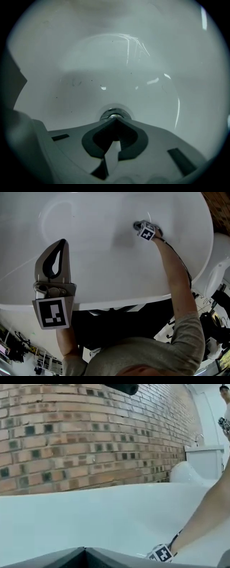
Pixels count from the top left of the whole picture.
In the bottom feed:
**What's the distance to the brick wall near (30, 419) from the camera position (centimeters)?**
About 36.3 cm.

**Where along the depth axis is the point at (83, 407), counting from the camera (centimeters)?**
The depth is 53.0 cm.

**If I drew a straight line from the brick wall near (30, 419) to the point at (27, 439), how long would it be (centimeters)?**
About 10.8 cm.

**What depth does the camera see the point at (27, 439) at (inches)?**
14.1 in, roughly.

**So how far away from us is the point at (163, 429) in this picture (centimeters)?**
101.8 cm.

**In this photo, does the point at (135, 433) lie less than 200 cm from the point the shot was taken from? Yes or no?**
Yes.

